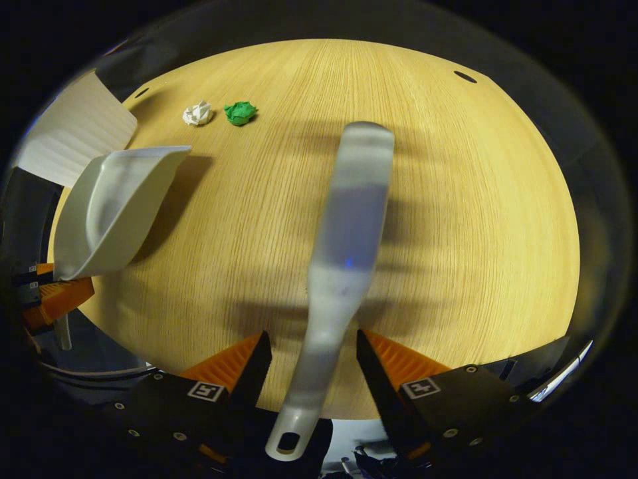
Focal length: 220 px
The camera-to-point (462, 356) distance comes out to 12.4cm.
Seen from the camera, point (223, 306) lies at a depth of 14.7cm.
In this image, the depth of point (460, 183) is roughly 14.9cm.
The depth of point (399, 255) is 14.4cm.
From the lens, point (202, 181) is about 16.9cm away.
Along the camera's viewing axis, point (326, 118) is 17.0cm out.
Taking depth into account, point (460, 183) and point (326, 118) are 13.7cm apart.
